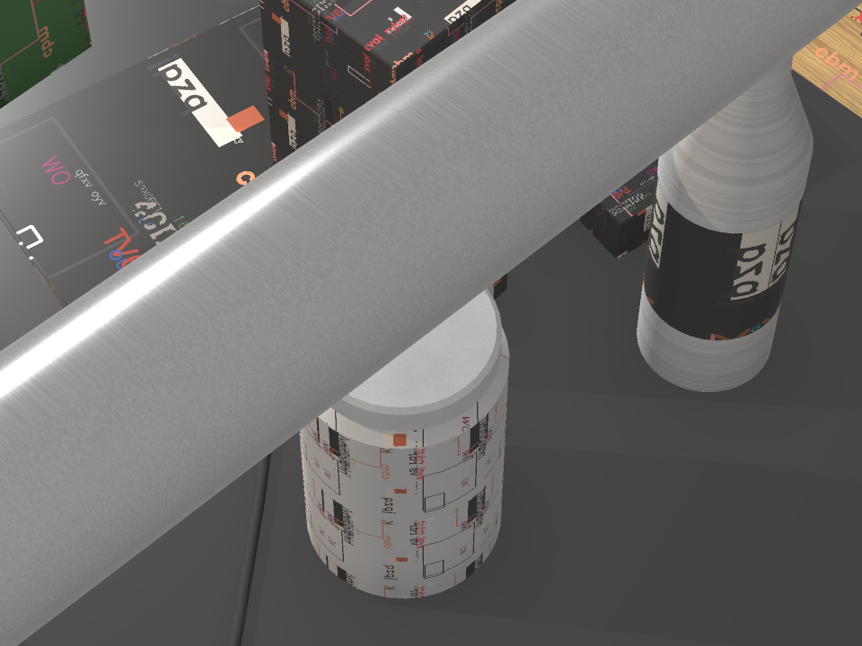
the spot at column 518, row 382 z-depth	104.4 cm
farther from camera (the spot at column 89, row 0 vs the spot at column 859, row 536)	the spot at column 89, row 0
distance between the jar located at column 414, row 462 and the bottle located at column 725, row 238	16.2 cm
